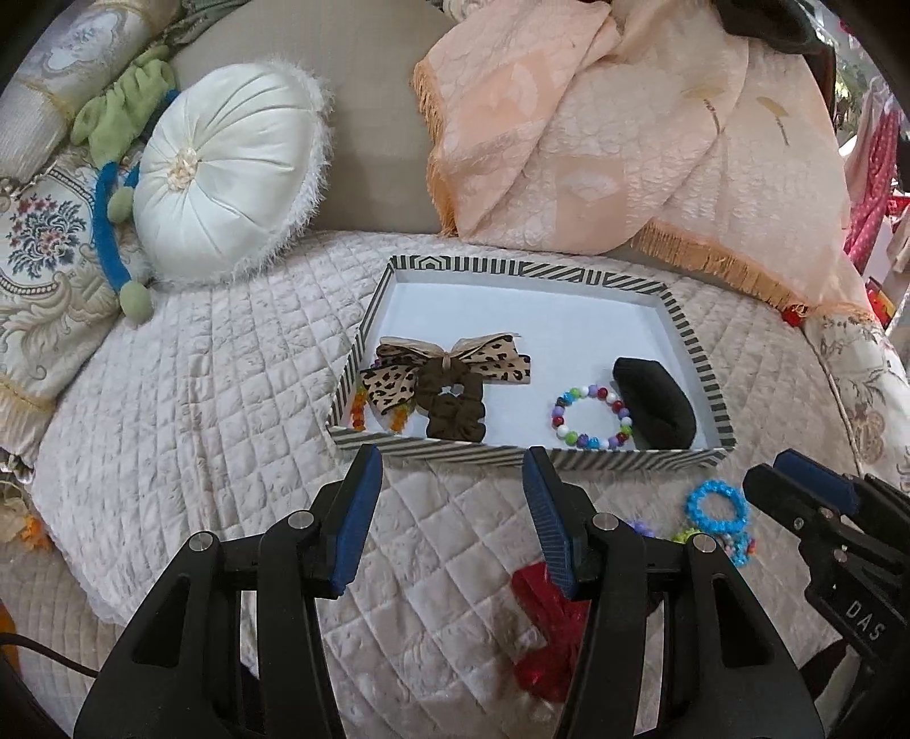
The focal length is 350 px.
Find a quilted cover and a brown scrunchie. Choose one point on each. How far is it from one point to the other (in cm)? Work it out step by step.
Quilted cover: pixel (191, 424), depth ≈ 26.5 cm
Brown scrunchie: pixel (456, 416), depth ≈ 25.0 cm
Gap across the image ≈ 25.1 cm
Depth gap = 26.5 - 25.0 = 1.5 cm
Straight-line distance = sqrt(gap across the image^2 + depth gap^2) = sqrt(25.1^2 + 1.5^2) = 25.1 cm
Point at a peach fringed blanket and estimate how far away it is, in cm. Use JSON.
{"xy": [586, 127], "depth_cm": 34.7}
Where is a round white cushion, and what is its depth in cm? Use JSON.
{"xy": [232, 167], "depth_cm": 33.6}
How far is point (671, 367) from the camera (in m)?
0.31
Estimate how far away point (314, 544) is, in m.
0.07
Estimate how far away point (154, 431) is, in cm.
25.8
